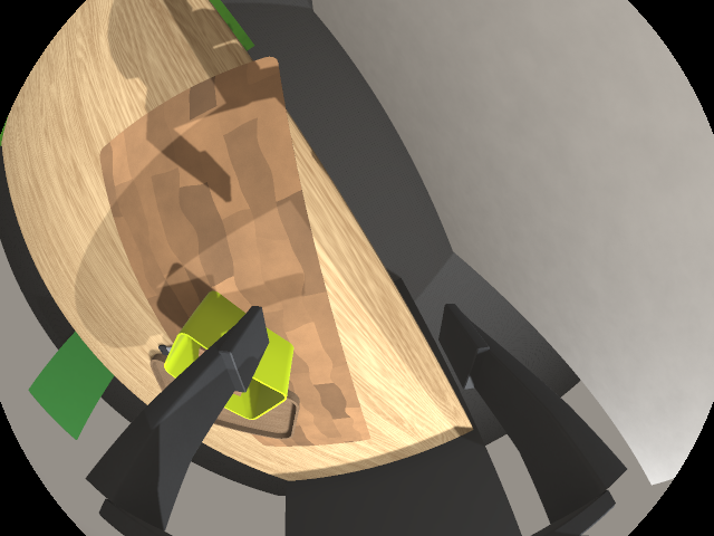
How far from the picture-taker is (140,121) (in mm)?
134

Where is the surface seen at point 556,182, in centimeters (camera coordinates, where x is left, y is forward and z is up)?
(-32.5, 27.3, 13.9)

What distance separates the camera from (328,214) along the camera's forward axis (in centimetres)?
20.4

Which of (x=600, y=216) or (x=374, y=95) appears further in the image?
(x=374, y=95)

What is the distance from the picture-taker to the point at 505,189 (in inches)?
17.15

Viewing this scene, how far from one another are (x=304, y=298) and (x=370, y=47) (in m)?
0.798

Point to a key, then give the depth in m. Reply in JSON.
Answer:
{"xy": [164, 350], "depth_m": 0.251}

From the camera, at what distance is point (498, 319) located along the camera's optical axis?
1.436m

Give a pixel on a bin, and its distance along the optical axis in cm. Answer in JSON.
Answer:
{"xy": [212, 327], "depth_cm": 18.7}

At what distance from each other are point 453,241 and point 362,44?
0.935 meters

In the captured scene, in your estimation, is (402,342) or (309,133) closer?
(402,342)

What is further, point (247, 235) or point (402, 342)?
point (402, 342)

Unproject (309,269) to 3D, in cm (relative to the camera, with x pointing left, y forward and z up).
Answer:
(4.5, 22.3, -0.2)

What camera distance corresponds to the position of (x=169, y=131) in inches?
5.80

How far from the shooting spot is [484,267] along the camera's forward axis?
2.712ft

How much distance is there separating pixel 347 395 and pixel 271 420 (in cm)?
15.5

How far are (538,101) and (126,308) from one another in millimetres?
658

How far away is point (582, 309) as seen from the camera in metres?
0.322

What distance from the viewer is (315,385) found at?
0.981 ft
